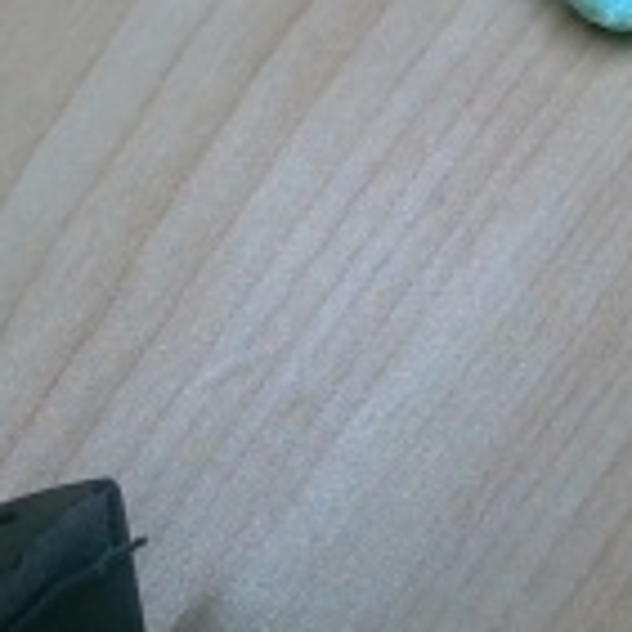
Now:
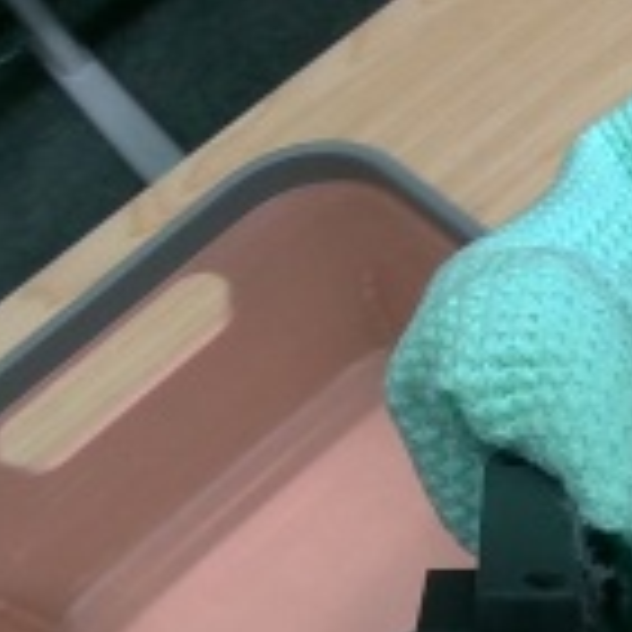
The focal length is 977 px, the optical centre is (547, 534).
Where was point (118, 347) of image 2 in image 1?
out of view
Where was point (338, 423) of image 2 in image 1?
out of view
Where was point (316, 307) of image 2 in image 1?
out of view
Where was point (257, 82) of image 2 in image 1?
out of view
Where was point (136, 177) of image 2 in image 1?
out of view
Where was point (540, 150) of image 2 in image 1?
out of view
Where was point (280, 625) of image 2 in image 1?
out of view
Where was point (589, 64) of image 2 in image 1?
out of view
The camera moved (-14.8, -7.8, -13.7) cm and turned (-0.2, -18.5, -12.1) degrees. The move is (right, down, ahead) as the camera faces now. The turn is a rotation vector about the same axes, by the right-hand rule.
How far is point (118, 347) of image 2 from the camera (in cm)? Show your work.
Same point in image 1: out of view, so can't triangulate
Depth by eye: about 28.8 cm
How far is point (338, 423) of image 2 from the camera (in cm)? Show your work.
Same point in image 1: out of view, so can't triangulate
Depth by eye: about 34.0 cm
